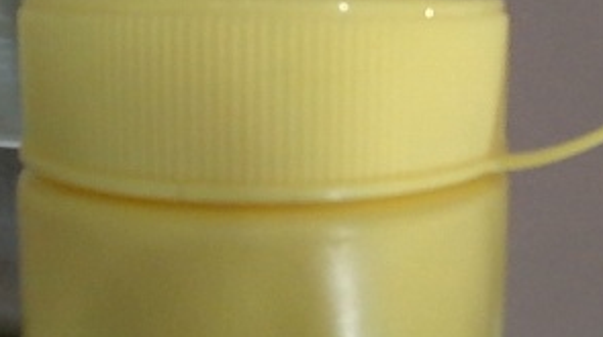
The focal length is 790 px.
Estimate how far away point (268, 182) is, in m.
0.073
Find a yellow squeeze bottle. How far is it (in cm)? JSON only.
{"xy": [262, 186], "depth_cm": 7.3}
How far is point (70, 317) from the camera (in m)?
0.079
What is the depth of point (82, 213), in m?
0.077
